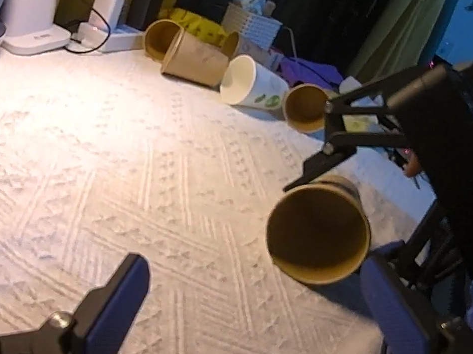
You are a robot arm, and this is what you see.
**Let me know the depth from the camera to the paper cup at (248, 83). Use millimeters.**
395 millimeters or so.

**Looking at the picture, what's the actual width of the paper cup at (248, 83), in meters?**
0.060 meters

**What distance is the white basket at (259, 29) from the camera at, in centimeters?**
It's 59.6 centimeters away.

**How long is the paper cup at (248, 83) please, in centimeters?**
Best guess, 9.2 centimeters.

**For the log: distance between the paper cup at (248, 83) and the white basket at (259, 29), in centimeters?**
roughly 27.7 centimeters

